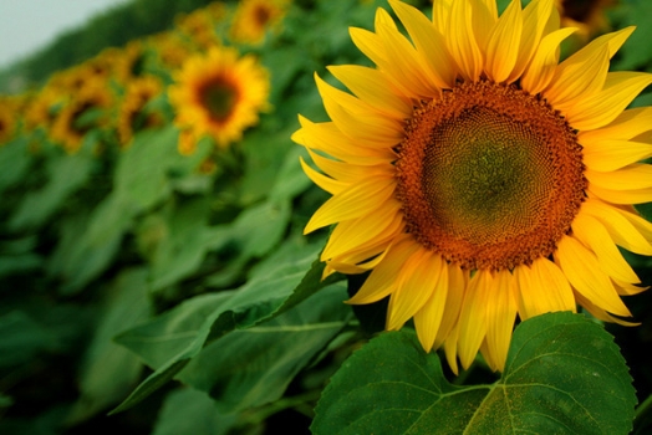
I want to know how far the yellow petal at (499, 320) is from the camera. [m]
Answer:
0.646 m.
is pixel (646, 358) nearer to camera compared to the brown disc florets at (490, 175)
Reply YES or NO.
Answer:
NO.
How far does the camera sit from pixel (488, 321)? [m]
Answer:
0.648 m.
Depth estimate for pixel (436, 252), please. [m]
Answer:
0.672 m.
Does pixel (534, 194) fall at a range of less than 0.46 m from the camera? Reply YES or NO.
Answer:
NO.
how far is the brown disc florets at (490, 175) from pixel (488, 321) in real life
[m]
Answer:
0.093 m.
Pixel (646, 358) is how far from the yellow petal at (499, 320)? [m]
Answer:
0.186 m.
